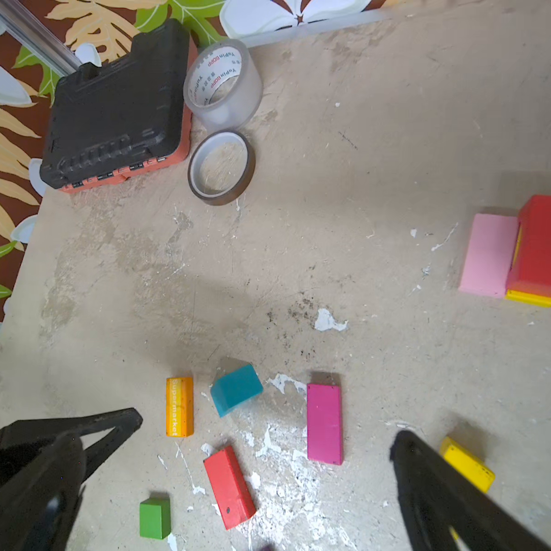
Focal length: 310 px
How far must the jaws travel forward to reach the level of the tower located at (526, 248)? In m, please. 0.135 m
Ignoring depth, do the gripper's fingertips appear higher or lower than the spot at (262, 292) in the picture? Lower
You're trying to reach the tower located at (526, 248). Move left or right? Right
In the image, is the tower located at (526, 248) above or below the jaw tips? Above
